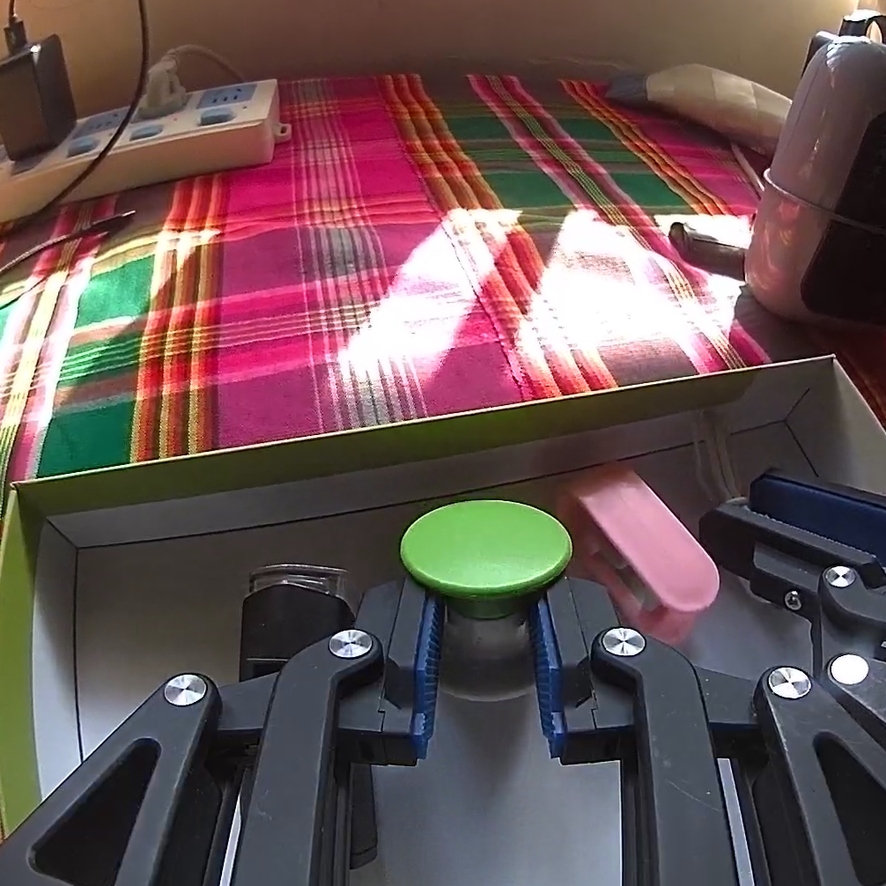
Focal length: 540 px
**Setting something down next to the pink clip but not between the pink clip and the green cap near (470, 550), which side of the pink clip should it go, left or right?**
right

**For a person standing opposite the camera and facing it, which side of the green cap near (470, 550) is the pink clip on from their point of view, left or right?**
left

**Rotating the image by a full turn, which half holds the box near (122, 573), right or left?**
left

